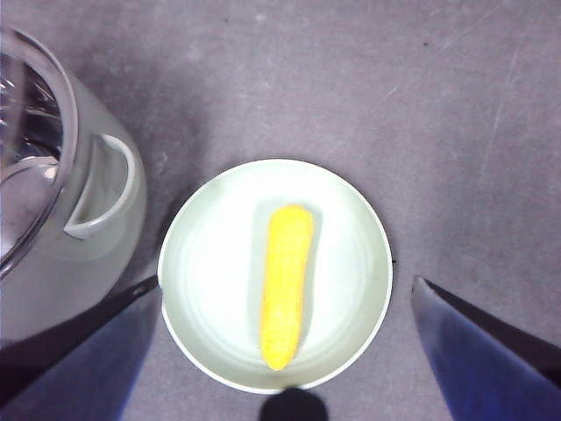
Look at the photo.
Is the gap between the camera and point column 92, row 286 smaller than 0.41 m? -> yes
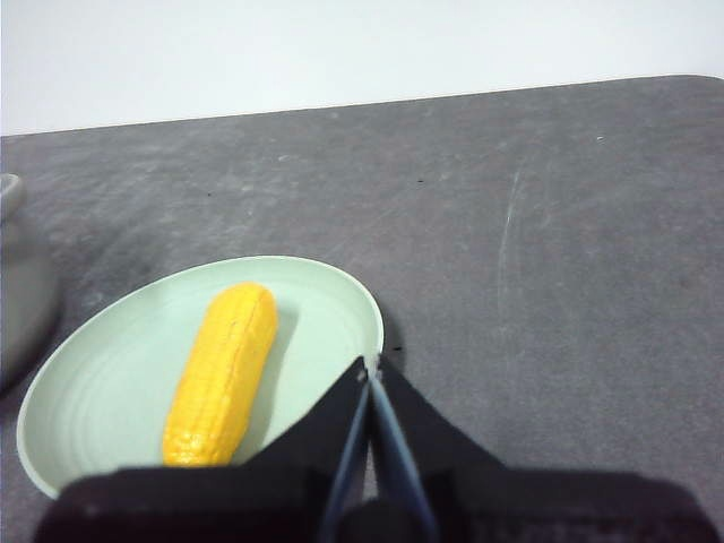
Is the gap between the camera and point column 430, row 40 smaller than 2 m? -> yes
